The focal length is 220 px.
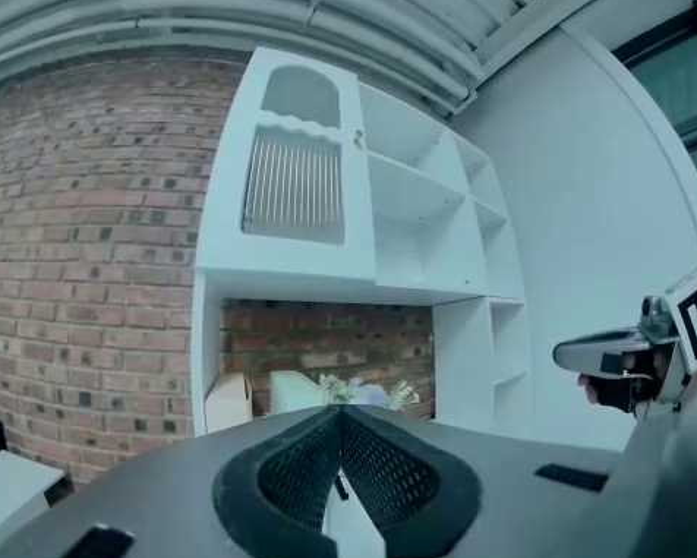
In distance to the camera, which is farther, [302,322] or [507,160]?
[507,160]

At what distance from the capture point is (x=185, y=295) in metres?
0.51

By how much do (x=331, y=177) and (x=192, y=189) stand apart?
18.70 inches

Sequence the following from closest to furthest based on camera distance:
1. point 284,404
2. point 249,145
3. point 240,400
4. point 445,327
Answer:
point 240,400
point 284,404
point 249,145
point 445,327

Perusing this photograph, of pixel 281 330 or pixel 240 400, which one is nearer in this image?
pixel 240 400

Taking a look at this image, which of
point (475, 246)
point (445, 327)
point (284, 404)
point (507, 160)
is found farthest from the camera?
point (507, 160)

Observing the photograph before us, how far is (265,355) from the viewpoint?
0.57 meters

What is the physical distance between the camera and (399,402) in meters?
0.37

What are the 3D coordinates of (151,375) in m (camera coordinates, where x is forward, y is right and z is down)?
(0.422, -0.509, 0.242)

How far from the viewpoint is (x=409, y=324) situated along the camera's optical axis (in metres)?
0.82

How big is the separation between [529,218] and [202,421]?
145.9cm

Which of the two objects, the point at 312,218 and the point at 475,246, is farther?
the point at 475,246

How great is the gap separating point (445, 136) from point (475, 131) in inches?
33.87

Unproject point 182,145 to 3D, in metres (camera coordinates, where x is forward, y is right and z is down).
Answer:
(0.582, -0.550, -0.461)

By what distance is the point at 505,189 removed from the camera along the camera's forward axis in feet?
3.59

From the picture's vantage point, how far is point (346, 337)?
0.69m

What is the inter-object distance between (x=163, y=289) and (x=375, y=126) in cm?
86.7

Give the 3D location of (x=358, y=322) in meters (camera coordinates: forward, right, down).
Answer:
(0.721, 0.032, 0.145)

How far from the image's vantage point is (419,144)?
80.5 centimetres

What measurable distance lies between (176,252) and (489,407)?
0.99 m

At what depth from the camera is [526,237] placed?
3.247 feet

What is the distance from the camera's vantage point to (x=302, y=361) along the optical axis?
0.61 meters

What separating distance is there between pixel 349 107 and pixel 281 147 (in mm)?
241
